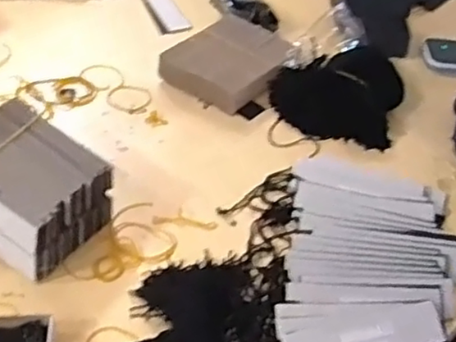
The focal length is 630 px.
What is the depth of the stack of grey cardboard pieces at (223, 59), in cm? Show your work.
Endpoints: (173, 46), (264, 92)
Actual span ≈ 12.1 cm
Span in the image = √((264 − 173)² + (92 − 46)²) = 102 px
Distance from the camera = focal length × actual span / span in the image = 630 × 12.1 / 102 = 74.7 cm
